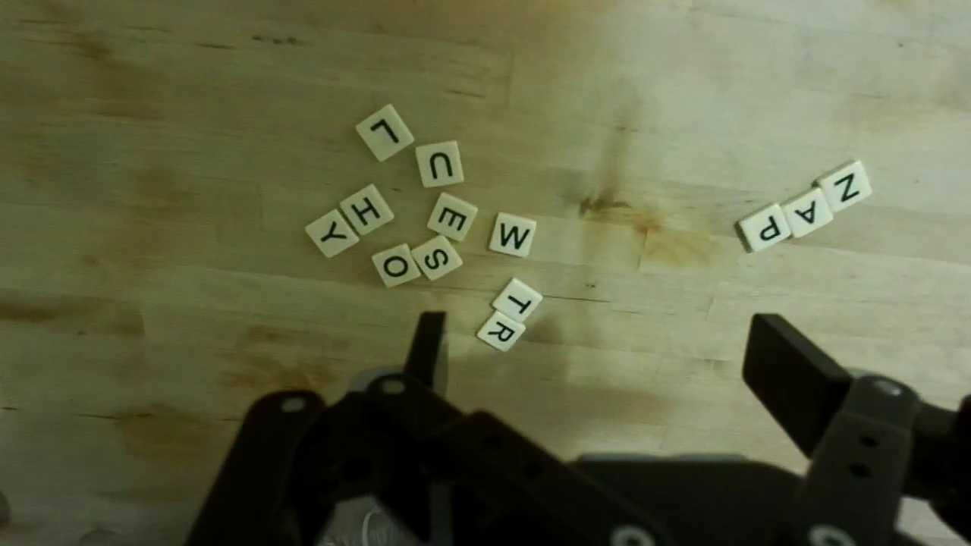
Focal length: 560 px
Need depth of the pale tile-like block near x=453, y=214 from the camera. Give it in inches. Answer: Approximately 10.1 inches.
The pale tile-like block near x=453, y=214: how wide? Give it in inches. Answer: 0.7 inches or so.
